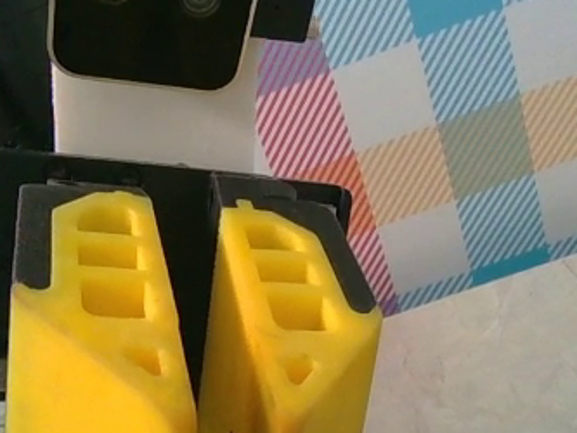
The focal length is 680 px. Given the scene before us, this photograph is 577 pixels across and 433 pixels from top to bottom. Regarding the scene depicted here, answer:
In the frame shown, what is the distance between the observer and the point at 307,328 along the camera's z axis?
11.8 cm

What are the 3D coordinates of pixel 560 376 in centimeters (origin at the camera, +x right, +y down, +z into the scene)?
(21.8, 12.9, 55.6)

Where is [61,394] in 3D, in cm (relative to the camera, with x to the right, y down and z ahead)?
(-3.3, 2.6, 9.6)

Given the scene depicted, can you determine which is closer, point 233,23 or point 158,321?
point 158,321

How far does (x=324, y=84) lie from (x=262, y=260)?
0.581m

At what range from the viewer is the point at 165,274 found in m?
0.116

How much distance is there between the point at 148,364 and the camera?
99 mm

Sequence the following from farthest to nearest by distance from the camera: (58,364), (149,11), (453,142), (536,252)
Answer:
(536,252), (453,142), (149,11), (58,364)

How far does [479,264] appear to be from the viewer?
780 mm

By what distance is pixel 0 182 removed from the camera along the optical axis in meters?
0.146

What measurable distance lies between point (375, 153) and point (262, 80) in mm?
139

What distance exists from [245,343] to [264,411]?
1.6cm

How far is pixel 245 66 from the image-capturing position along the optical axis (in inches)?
6.16

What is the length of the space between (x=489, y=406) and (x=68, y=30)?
19.45 inches

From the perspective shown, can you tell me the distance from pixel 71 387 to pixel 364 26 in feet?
2.059

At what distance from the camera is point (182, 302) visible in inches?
6.34

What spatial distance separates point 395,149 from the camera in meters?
0.724

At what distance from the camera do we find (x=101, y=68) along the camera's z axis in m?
0.146

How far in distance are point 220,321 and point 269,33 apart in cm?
7.0

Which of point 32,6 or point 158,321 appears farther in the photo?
point 32,6

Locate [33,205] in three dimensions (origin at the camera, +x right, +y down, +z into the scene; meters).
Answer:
(-0.048, -0.002, 0.126)

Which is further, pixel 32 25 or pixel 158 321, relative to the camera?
pixel 32 25

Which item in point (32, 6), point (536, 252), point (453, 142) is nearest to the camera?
point (32, 6)
